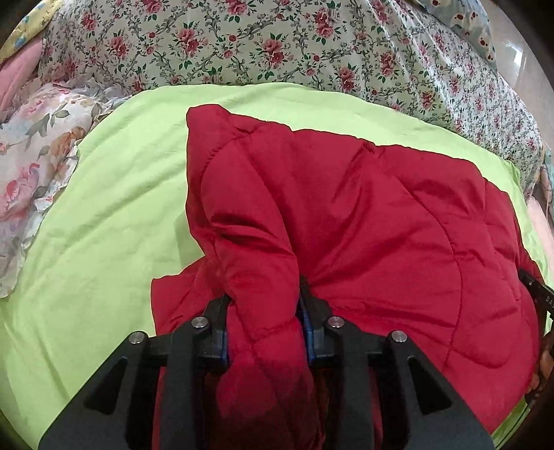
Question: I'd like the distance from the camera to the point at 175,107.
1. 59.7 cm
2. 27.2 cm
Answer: 2

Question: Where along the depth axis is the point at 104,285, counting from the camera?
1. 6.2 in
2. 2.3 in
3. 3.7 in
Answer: 1

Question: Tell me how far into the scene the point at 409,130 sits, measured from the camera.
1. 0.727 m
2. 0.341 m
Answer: 2

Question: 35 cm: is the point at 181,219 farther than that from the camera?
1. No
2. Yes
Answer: 1

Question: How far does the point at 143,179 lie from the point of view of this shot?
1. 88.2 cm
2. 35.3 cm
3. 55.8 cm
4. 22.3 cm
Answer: 4

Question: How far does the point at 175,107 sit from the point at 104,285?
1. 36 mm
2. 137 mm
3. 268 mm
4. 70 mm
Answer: 3

